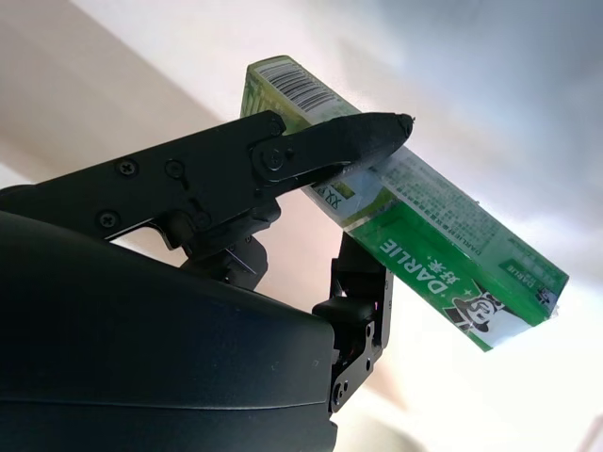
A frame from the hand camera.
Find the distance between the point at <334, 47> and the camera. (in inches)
7.6 inches

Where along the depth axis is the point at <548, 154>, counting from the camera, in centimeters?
15.9 centimeters

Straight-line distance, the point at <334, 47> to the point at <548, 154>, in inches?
4.5 inches

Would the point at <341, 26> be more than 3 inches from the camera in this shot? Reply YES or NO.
YES

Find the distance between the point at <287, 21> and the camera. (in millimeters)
201 millimeters

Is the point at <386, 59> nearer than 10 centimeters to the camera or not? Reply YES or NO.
NO

